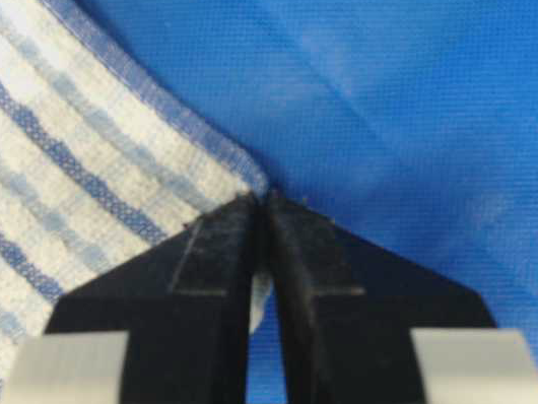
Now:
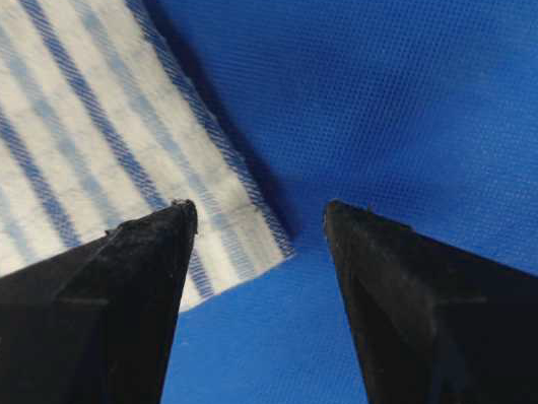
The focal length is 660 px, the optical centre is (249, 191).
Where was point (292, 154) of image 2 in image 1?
out of view
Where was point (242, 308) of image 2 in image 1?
out of view
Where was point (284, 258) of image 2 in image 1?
out of view
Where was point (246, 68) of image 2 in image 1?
out of view
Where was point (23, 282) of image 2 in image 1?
on the gripper
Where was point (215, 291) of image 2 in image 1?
out of view
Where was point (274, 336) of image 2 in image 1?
out of view
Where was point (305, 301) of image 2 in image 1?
out of view
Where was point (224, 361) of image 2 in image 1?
out of view
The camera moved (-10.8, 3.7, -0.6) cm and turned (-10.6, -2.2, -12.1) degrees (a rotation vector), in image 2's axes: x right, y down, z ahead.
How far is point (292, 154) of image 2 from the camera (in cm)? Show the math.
In image 1: out of view, so can't triangulate
Estimated depth ≈ 18.8 cm
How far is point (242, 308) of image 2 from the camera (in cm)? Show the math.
In image 1: out of view, so can't triangulate
Estimated depth ≈ 19.7 cm
